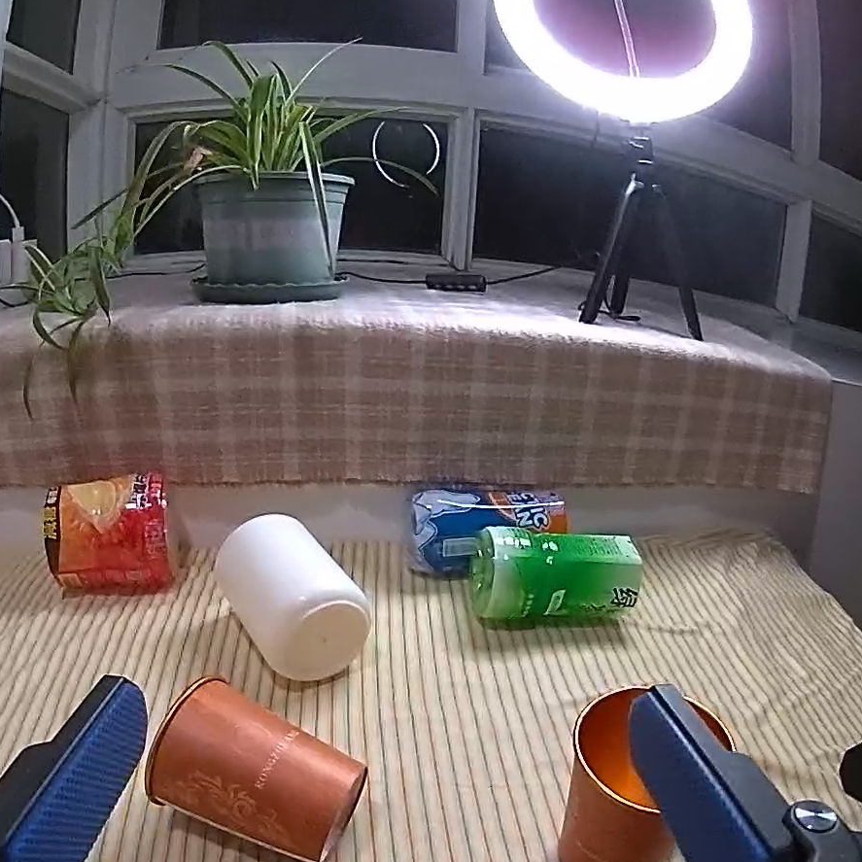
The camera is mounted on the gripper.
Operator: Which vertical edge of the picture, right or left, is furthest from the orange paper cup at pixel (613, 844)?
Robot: left
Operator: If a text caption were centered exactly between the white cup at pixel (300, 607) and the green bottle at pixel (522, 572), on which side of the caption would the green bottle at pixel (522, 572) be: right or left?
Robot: right
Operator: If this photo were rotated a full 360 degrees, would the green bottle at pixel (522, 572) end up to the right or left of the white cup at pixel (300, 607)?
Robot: right
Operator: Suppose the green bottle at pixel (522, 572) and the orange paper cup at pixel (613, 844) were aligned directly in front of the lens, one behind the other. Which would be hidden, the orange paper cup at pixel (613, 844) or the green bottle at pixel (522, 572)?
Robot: the green bottle
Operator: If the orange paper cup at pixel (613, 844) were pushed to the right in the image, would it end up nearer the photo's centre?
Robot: no
